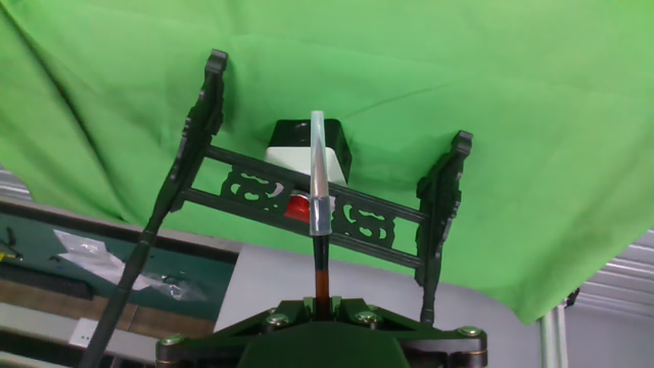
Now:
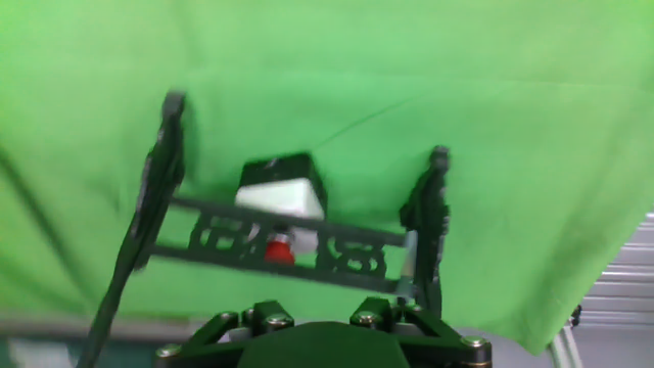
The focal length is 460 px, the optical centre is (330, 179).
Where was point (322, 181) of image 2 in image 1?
[348, 146]
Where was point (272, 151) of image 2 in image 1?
[303, 115]
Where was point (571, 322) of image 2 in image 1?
[566, 302]
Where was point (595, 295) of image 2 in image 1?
[595, 282]
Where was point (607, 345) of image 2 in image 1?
[599, 326]
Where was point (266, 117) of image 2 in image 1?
[301, 83]
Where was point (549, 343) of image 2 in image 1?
[540, 318]
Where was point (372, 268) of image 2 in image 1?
[381, 237]
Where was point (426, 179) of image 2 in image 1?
[446, 160]
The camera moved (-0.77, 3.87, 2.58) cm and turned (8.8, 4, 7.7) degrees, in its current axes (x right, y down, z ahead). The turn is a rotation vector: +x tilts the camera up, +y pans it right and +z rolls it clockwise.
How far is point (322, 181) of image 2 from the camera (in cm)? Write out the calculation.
Match in image 1: (348, 146)
Lens distortion: small
With the camera's turn undone = (348, 146) rotated by (-8.8, -4, -7.7) degrees = (316, 217)
Disparity in y = 217 - 181 = 36 px
Pixels from centre = 217 - 179 = 38 px
Depth = (focal length · move down - pixels from centre · move ahead) / disparity = (460 · 3.87 - 38 · 2.58) / 36 = (1780.2 - 98.04) / 36 = 1682.16 / 36 = 46.7 cm
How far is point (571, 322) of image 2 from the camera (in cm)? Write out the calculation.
Match in image 1: (566, 302)
Lens distortion: small
With the camera's turn undone = (566, 302) rotated by (-8.8, -4, -7.7) degrees = (556, 344)
Disparity in y = 344 - 322 = 22 px
Pixels from centre = 344 - 179 = 165 px
Depth = (focal length · move down - pixels from centre · move ahead) / disparity = (460 · 3.87 - 165 · 2.58) / 22 = (1780.2 - 425.7) / 22 = 1354.5 / 22 = 61.6 cm
